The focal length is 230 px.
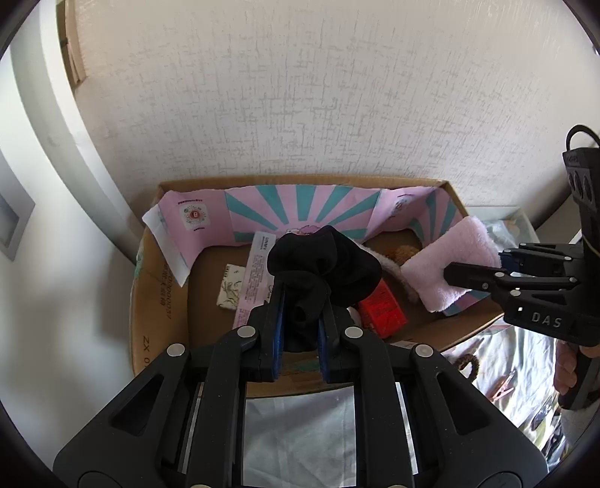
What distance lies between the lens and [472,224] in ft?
0.498

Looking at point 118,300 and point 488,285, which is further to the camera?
point 118,300

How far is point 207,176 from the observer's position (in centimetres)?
19.4

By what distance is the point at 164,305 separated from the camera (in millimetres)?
169

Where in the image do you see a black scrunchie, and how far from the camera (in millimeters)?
[323, 263], 118 millimeters

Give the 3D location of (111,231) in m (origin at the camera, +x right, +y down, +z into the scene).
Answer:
(-0.183, -0.001, 0.169)

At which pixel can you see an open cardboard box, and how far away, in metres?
[158, 300], 0.161 metres

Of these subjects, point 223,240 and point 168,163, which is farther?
point 223,240

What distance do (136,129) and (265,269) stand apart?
0.175 metres

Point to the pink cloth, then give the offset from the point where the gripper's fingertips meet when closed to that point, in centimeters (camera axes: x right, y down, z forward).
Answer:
(461, 245), offset (13.1, -2.4, 2.4)

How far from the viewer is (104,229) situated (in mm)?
164

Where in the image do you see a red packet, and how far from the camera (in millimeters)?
(383, 308), 195 millimeters

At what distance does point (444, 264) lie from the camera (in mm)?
165

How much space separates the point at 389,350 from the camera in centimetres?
7.1

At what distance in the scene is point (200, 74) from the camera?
4.66 inches

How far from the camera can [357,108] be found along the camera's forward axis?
0.160 meters

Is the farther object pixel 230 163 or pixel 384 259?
pixel 384 259

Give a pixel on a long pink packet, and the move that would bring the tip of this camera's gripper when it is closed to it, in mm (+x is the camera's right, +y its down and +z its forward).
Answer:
(255,278), offset (-43, 10, 86)

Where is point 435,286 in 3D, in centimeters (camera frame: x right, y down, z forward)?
(11.6, 4.7, 17.0)

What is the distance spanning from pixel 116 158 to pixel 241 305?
7.04 inches

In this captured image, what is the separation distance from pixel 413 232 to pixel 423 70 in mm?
208

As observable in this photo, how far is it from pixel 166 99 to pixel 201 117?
3.3cm

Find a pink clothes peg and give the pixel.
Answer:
[503, 390]
